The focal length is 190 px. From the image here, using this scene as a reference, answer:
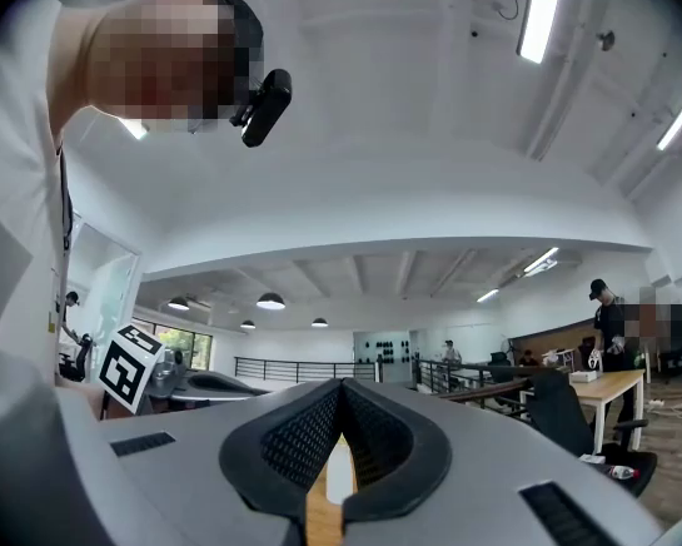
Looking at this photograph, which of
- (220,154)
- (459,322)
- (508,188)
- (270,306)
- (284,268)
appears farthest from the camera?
(459,322)

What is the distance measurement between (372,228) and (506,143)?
7.798ft

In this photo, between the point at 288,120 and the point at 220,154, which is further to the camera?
the point at 220,154

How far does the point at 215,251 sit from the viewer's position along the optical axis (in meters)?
1.815

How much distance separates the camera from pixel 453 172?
5.526 feet

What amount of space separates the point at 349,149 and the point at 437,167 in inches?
40.65

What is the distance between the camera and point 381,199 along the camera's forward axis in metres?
1.669

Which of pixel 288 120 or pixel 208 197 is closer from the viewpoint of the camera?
pixel 288 120

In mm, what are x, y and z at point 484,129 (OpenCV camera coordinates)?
(1771, -1834, 1699)

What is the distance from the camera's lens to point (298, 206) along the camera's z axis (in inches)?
71.54

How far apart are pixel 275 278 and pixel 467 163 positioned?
208.32 inches

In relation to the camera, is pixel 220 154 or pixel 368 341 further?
pixel 368 341

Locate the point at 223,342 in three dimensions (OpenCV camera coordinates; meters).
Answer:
(-4.617, 2.659, 6.514)

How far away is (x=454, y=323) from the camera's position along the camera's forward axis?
6119mm

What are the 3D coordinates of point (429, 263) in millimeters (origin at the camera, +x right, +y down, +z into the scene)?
(2354, -264, 4734)

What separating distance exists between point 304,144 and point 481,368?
4044 millimetres

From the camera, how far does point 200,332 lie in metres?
5.881

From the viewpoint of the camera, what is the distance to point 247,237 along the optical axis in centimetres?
178.6

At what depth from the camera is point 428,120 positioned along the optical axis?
5.940 feet

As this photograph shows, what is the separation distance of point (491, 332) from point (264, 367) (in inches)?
350.33

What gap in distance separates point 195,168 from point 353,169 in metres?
2.471

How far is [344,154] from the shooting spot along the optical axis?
204.1 centimetres

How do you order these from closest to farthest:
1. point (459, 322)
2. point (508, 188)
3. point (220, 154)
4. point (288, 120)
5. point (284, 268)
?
point (508, 188) → point (288, 120) → point (220, 154) → point (284, 268) → point (459, 322)
